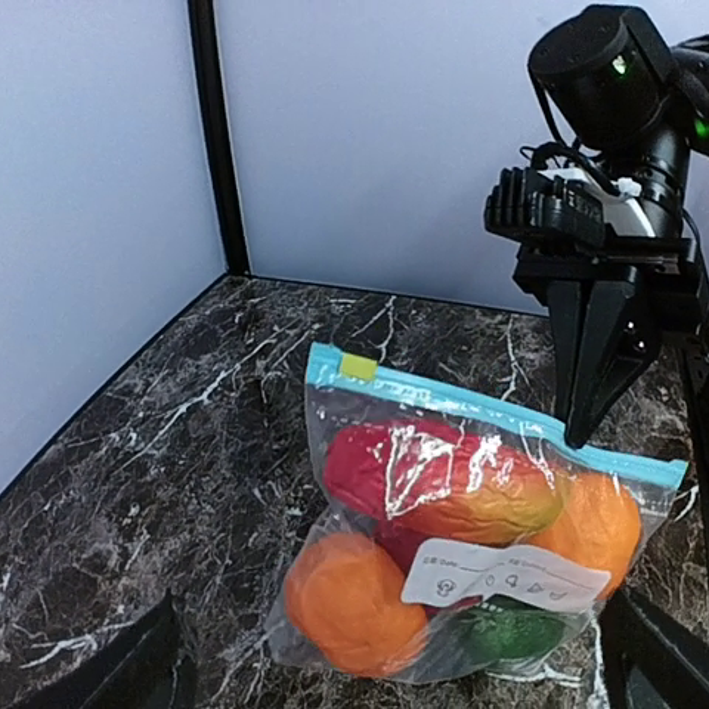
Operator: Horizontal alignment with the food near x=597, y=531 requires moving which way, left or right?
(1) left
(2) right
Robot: 2
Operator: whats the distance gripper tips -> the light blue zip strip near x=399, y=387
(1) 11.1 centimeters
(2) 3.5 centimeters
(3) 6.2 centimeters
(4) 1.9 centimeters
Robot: 1
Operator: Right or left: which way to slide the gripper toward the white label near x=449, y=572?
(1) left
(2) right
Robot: 2
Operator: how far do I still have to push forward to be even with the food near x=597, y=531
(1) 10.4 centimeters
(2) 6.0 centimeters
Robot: 1
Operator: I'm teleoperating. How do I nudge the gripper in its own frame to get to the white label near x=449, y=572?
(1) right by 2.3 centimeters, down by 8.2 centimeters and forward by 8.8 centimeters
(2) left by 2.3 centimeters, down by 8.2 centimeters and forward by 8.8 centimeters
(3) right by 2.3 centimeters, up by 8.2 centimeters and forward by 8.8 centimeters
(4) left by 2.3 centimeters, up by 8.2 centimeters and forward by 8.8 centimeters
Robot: 1
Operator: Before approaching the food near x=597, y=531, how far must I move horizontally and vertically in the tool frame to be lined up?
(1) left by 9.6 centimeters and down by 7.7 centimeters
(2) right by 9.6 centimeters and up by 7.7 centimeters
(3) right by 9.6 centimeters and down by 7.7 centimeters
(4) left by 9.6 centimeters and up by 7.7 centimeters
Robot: 3
